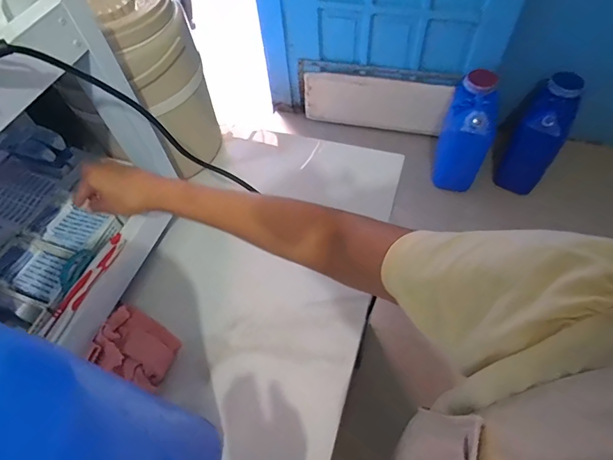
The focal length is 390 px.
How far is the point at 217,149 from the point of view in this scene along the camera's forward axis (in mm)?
762

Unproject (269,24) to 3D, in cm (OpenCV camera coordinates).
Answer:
(-16.0, -89.9, 170.5)

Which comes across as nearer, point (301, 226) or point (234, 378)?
point (301, 226)

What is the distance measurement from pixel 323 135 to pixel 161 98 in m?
1.61

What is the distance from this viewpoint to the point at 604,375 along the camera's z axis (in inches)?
7.51

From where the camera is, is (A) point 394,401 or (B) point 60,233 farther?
(A) point 394,401

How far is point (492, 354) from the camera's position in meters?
0.23

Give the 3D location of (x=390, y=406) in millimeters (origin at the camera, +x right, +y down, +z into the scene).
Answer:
(284, 597, 1321)

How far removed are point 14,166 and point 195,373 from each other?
1.474 ft

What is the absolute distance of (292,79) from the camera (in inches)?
74.39

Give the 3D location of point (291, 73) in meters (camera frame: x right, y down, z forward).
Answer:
(-0.071, -0.743, 1.856)

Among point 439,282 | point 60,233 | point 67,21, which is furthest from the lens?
point 60,233

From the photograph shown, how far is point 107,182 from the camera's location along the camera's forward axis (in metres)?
0.44

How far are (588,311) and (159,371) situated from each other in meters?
0.49

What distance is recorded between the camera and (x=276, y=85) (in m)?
1.97

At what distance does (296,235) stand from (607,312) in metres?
0.27

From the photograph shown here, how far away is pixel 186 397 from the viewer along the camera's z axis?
0.53 metres

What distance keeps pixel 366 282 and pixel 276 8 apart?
160.1 cm

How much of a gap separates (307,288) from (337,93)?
151.6 centimetres

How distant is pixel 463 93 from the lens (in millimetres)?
1637

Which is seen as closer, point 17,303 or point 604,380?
point 604,380

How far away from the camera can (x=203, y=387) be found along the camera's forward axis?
541mm

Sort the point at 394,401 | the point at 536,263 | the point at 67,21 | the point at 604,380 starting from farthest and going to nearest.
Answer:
1. the point at 394,401
2. the point at 67,21
3. the point at 536,263
4. the point at 604,380
